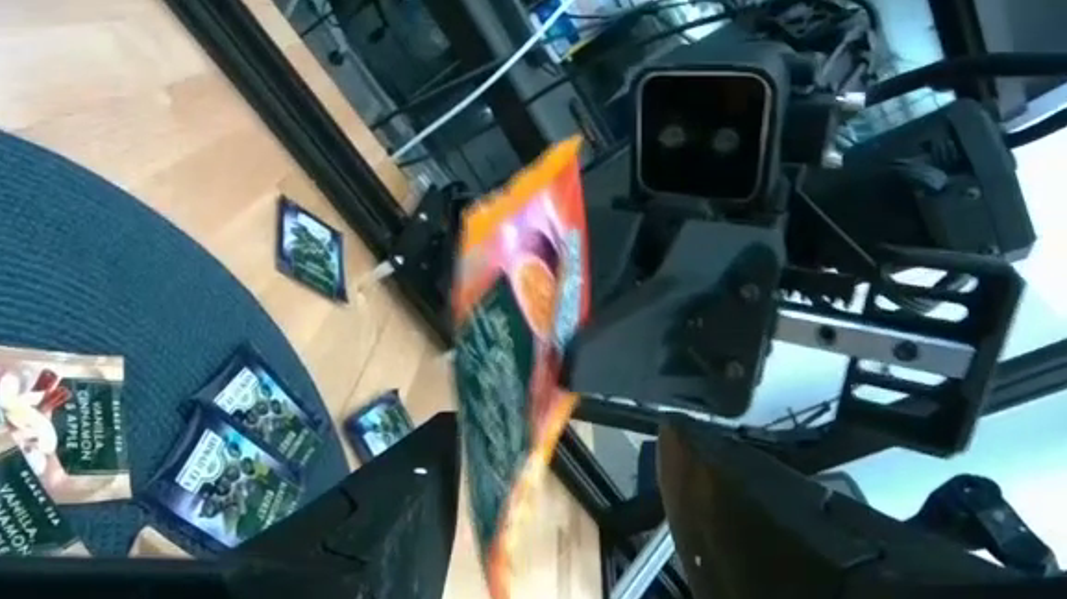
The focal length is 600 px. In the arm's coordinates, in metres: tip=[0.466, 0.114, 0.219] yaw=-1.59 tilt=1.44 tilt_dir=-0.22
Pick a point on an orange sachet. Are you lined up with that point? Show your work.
Orange sachet: pixel (520, 291)
Going straight down, the gripper lands at: (487, 462)
Error right in the image ≈ -0.015 m (as if seen from straight overhead; perspective puts the point's pixel right of the landing spot)
Error up in the image ≈ 0.025 m
Image right, in the arm's axes = (cos(yaw), sin(yaw)) = (cos(-1.59), sin(-1.59)) = (-0.019, -1.000)
Image up, in the arm's axes = (-sin(yaw), cos(yaw)) = (1.000, -0.019)
Move = error right * image right + error up * image up = -0.015 * (-0.019, -1.000) + 0.025 * (1.000, -0.019) = (0.025, 0.015) m
New position = tip + move = (0.466, 0.114) + (0.025, 0.015) = (0.491, 0.129) m
Distance to move = sqrt(0.025^2 + 0.015^2) = 0.029 m
Lined up (within 0.02 m)? 0.029 >= 0.02, so no
